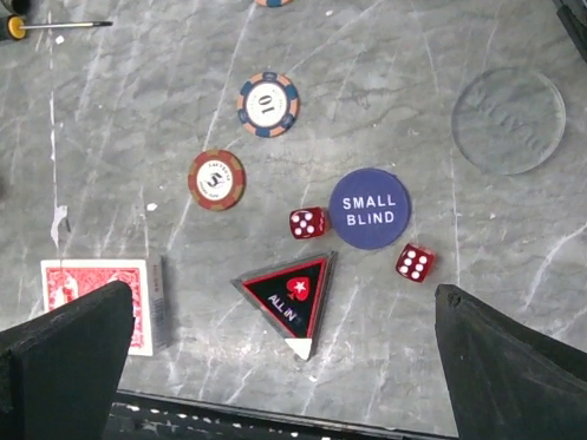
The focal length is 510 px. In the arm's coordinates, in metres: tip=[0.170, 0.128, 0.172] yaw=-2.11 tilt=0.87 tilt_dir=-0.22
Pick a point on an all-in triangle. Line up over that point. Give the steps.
All-in triangle: pixel (282, 289)
Spot straight below the gripper: (389, 244)
Error right in the image ≈ -0.065 m
Error up in the image ≈ -0.031 m
Image right, in the arm's axes = (cos(yaw), sin(yaw)) = (cos(-2.11), sin(-2.11)) = (-0.513, -0.858)
Image up, in the arm's axes = (-sin(yaw), cos(yaw)) = (0.858, -0.513)
Move = error right × image right + error up × image up = -0.065 × (-0.513, -0.858) + (-0.031) × (0.858, -0.513) = (0.007, 0.072) m
New position = tip + move = (0.170, 0.128) + (0.007, 0.072) = (0.177, 0.200) m
Distance to move = √(0.007² + 0.072²) = 0.072 m
Lined up before the move (within 0.02 m)? 0.072 ≥ 0.02, so no
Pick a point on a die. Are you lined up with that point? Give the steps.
Die: pixel (415, 262)
Spot straight below the gripper: (389, 244)
Error right in the image ≈ 0.017 m
Error up in the image ≈ -0.009 m
Image right, in the arm's axes = (cos(yaw), sin(yaw)) = (cos(-2.11), sin(-2.11)) = (-0.513, -0.858)
Image up, in the arm's axes = (-sin(yaw), cos(yaw)) = (0.858, -0.513)
Move = error right × image right + error up × image up = 0.017 × (-0.513, -0.858) + (-0.009) × (0.858, -0.513) = (-0.016, -0.010) m
New position = tip + move = (0.170, 0.128) + (-0.016, -0.010) = (0.154, 0.118) m
Distance to move = √((-0.016)² + (-0.010)²) = 0.019 m
Lined up (within 0.02 m)? 0.019 < 0.02, so yes
